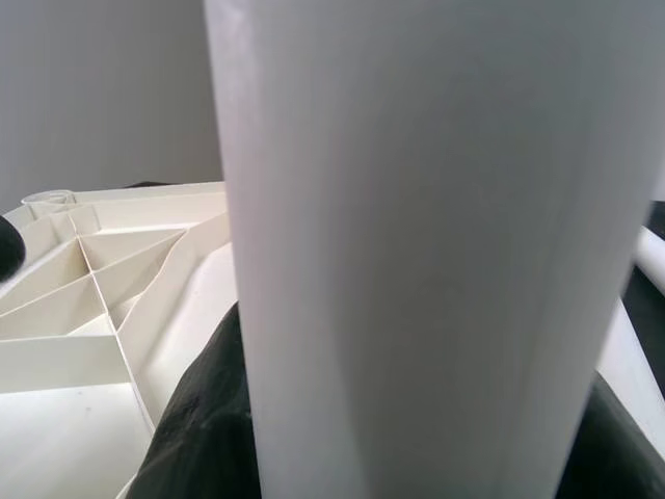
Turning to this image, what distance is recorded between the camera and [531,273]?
0.161ft

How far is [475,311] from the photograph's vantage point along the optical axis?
5.0cm

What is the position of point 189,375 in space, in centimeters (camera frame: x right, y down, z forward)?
(-2.3, 2.1, 6.6)

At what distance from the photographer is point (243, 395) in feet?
0.20

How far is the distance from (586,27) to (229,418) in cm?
6.3

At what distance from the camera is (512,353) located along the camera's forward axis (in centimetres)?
5.2

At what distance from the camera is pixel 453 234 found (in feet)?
0.15

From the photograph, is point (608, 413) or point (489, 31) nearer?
point (489, 31)

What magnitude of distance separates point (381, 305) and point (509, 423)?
26 mm

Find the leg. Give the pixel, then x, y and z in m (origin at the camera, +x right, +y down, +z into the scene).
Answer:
(417, 250), at (0.009, 0.001, 0.047)

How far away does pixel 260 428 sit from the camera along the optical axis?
0.06 m

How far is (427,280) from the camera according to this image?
48 mm

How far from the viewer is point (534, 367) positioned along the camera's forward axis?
0.177ft

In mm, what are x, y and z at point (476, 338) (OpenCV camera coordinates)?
(17, 11, 51)

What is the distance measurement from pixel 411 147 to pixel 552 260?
2.2cm

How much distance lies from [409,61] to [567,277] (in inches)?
1.25
